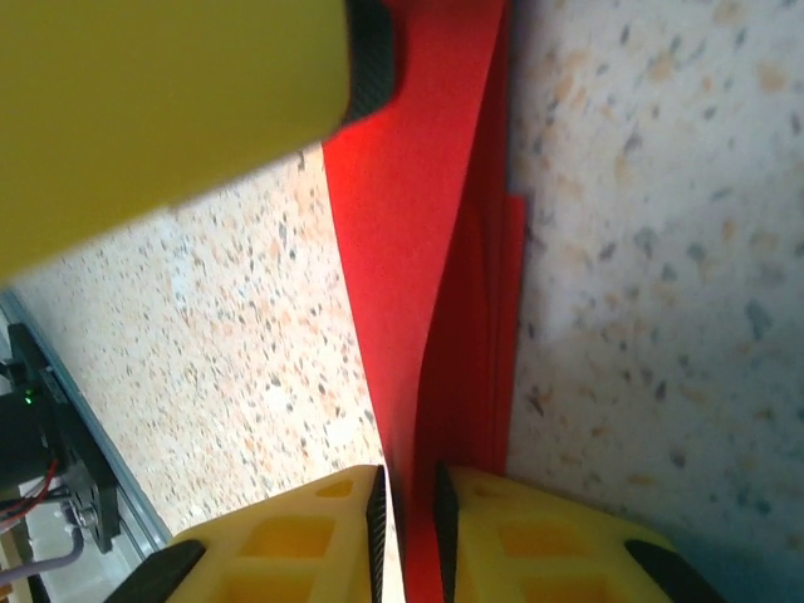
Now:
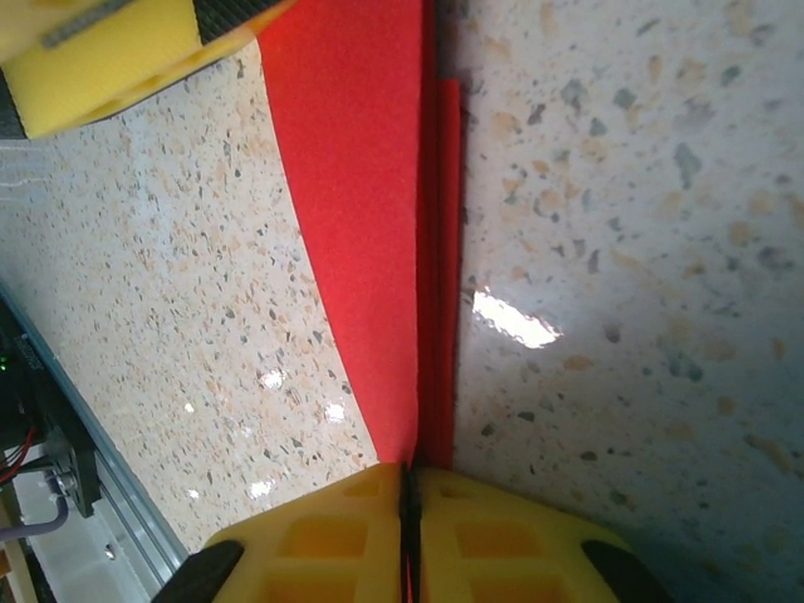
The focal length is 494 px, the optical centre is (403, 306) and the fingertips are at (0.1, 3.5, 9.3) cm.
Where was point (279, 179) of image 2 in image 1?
[337, 267]
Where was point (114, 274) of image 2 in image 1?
[153, 326]
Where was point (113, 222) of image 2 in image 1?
[155, 278]
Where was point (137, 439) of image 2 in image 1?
[165, 483]
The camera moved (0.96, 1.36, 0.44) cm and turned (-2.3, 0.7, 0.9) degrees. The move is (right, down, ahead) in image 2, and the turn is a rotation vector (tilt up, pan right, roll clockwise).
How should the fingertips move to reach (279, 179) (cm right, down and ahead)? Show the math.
Match in image 1: (337, 267)
Lens distortion: small
Without the rotation = (337, 267) rotated by (2.3, -0.7, -0.9) degrees = (330, 248)
Parallax in y = 248 - 179 = 69 px
Pixels from centre = 248 - 306 = -58 px
Depth = (focal length * move down - pixels from centre * move ahead) / parallax = (494 * 1.36 - (-58) * 0.44) / 69 = (671.84 - (-25.52)) / 69 = 697.36 / 69 = 10.1 cm
Right of the camera = (x - centre x) * depth / focal length = (279 - 403) * 10.1 / 494 = -2.5 cm
Down from the camera = (y - centre y) * depth / focal length = (179 - 306) * 10.1 / 494 = -2.6 cm
Offset = (right, down, depth) - fingertips = (-2.5, -2.6, 10.1) - (0.1, 3.5, 9.3) = (-2.6, -6.1, 0.8) cm
Between the fingers? no
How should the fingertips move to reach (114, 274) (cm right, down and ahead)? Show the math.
Match in image 1: (153, 326)
Lens distortion: small
Without the rotation = (153, 326) rotated by (2.3, -0.7, -0.9) degrees = (146, 310)
Parallax in y = 310 - 274 = 36 px
Pixels from centre = 310 - 306 = 4 px
Depth = (focal length * move down - pixels from centre * move ahead) / parallax = (494 * 1.36 - 4 * 0.44) / 36 = (671.84 - 1.76) / 36 = 670.08 / 36 = 18.6 cm
Right of the camera = (x - centre x) * depth / focal length = (114 - 403) * 18.6 / 494 = -10.9 cm
Down from the camera = (y - centre y) * depth / focal length = (274 - 306) * 18.6 / 494 = -1.2 cm
Offset = (right, down, depth) - fingertips = (-10.9, -1.2, 18.6) - (0.1, 3.5, 9.3) = (-11.0, -4.7, 9.3) cm
Between the fingers? no
